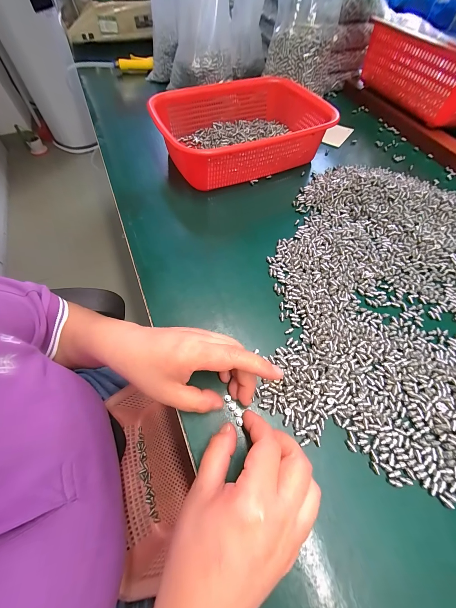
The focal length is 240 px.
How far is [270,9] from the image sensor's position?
0.596 m

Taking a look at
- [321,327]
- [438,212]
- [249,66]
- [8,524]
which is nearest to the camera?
[8,524]

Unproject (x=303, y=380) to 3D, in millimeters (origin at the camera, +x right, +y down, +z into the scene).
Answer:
(75, 76, 235)

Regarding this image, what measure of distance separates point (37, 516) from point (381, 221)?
1.607 feet

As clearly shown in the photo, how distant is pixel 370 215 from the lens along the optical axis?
359 millimetres

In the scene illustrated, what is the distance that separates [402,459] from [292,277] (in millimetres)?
206

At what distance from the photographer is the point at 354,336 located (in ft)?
0.853

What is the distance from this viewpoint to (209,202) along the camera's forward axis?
397 mm

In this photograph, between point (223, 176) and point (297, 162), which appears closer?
point (223, 176)

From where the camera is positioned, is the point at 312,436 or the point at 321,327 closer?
the point at 312,436

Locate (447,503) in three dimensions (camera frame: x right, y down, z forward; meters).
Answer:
(0.176, 0.160, 0.191)

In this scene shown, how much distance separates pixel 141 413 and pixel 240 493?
0.973 feet

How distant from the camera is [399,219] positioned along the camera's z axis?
348 millimetres

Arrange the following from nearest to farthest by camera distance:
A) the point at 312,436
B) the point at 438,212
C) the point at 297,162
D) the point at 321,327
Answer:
the point at 312,436 < the point at 321,327 < the point at 438,212 < the point at 297,162

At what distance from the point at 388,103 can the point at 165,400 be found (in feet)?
2.409

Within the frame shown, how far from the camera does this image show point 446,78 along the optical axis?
42.3 cm

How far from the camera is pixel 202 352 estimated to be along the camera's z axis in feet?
0.623

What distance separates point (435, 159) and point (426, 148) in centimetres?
2.8

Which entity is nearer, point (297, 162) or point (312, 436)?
point (312, 436)

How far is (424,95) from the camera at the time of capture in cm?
45.8

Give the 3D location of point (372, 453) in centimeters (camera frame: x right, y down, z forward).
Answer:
(12.6, 13.1, 20.8)

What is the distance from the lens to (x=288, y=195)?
396 millimetres

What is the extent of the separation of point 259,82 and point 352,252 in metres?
0.402
